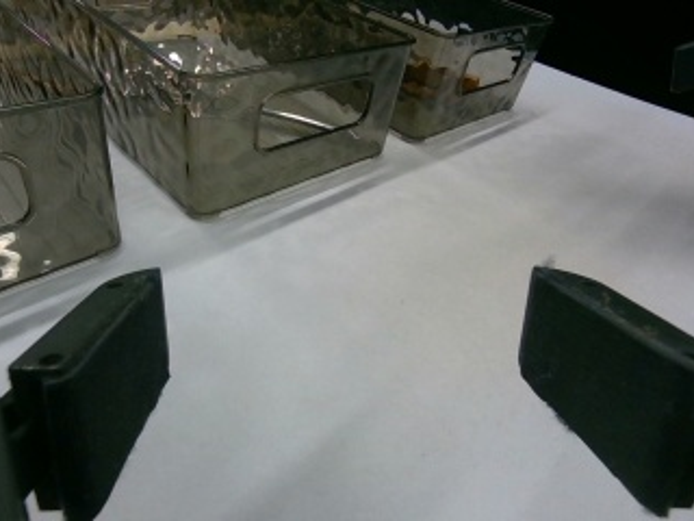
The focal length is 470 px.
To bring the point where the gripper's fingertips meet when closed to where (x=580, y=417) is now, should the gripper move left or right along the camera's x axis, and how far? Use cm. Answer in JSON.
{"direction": "right", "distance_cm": 3.8}

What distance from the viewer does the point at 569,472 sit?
0.571 ft

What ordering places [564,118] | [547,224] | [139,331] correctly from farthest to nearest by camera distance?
[564,118] → [547,224] → [139,331]

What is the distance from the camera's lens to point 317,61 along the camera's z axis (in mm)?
231

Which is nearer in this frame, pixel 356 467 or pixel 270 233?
pixel 356 467

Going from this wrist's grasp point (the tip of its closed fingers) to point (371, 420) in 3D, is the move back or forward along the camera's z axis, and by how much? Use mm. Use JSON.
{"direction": "forward", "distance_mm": 60}

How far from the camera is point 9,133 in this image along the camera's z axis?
0.15m

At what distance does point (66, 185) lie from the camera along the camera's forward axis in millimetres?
176

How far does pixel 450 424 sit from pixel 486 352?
0.04 meters

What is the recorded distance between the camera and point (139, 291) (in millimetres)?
86

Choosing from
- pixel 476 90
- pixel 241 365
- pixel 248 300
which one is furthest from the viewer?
pixel 476 90

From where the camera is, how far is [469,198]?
0.31 m

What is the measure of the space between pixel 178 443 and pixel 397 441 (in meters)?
0.08

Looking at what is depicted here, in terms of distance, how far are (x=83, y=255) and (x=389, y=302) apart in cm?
14.0

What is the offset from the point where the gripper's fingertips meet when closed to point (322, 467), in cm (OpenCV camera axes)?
(-0.9, 6.2, 4.3)

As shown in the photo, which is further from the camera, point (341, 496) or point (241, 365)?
point (241, 365)

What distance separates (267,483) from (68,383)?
105mm

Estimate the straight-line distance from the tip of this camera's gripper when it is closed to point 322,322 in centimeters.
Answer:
9.4

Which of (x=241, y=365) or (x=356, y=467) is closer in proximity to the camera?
(x=356, y=467)

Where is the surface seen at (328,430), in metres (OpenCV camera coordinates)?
(-0.007, 0.061, 0.168)

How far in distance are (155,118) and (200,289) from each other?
9.2 centimetres

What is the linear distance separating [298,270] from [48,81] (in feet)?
0.48

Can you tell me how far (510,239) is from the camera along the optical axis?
0.28m

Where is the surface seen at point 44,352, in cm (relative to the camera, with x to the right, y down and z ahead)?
(-4.4, 1.3, 6.5)

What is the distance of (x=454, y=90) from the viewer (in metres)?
0.34

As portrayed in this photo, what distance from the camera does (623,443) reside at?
73mm

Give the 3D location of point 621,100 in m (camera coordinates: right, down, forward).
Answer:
(0.286, -0.167, 0.517)
